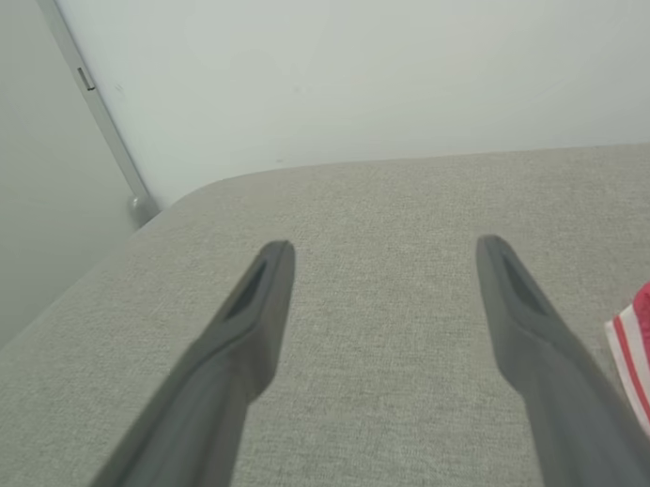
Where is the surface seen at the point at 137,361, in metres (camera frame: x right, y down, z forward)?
(-0.114, 0.073, 0.310)

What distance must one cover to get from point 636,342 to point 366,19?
527mm

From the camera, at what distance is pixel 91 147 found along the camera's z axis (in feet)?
2.66

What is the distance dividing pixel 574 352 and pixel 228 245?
1.171 ft

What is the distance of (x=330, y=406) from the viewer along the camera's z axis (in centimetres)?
23.5

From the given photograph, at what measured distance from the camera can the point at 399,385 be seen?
0.764 feet

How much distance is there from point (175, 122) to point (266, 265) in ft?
2.52

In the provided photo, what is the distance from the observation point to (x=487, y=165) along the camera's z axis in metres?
0.42

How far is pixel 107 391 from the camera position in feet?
0.97

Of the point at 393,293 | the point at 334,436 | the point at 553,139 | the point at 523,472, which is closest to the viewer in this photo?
the point at 523,472

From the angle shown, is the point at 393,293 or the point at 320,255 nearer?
the point at 393,293

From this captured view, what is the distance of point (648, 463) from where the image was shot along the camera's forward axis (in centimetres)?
5.2

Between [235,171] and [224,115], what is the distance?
0.326 feet

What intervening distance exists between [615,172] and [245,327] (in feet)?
1.22

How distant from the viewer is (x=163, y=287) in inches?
14.83

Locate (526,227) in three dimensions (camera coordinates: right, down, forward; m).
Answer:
(0.143, -0.011, 0.308)

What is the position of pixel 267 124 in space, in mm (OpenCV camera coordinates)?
(-89, -188, 737)

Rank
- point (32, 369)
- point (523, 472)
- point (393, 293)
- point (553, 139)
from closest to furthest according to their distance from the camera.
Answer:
1. point (523, 472)
2. point (393, 293)
3. point (32, 369)
4. point (553, 139)

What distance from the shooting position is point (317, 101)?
0.68m

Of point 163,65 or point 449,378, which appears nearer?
point 449,378

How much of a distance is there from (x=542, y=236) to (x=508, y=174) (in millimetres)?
112

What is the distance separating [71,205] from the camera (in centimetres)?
78.2

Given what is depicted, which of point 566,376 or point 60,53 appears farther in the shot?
point 60,53
